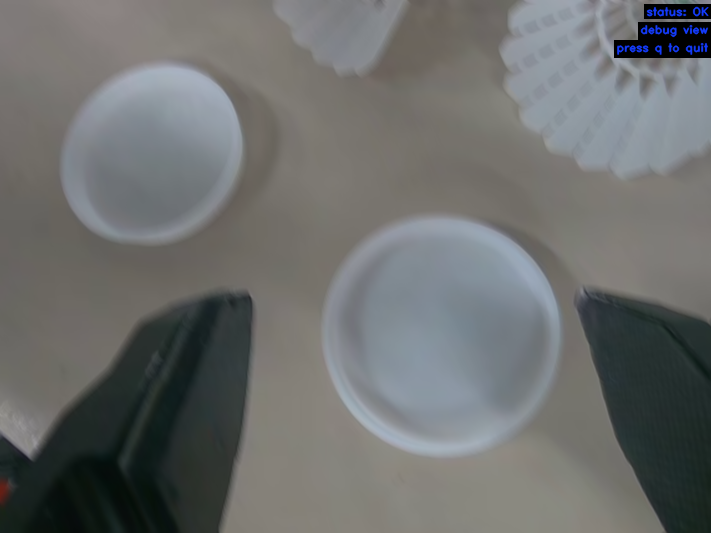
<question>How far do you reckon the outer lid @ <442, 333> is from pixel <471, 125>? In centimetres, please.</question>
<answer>6.8 cm</answer>
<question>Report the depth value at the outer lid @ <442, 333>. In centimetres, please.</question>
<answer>13.8 cm</answer>
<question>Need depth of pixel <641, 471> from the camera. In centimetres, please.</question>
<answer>7.9 cm</answer>
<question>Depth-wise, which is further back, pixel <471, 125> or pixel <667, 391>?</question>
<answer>Pixel <471, 125></answer>
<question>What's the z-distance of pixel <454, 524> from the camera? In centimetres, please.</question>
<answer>12.5 cm</answer>
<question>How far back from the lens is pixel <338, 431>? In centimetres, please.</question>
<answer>13.8 cm</answer>
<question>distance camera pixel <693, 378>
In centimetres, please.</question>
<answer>6.6 cm</answer>
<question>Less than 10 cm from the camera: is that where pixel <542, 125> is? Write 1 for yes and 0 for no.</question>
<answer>0</answer>
